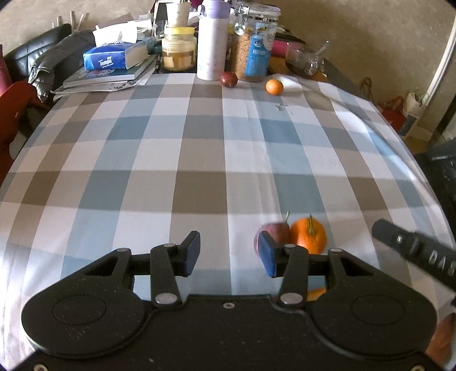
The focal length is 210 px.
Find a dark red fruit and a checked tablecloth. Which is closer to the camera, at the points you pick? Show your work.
Dark red fruit: pixel (228, 79), depth ~ 39.8 cm
Checked tablecloth: pixel (199, 159), depth ~ 28.2 cm
Comparison: 28.2 < 39.8
Answer: checked tablecloth
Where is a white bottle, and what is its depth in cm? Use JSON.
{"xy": [212, 39], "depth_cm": 35.9}
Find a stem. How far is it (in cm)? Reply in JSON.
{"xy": [310, 224], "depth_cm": 20.0}
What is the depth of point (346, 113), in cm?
41.0
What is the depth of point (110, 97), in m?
0.371
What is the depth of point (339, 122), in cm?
39.0
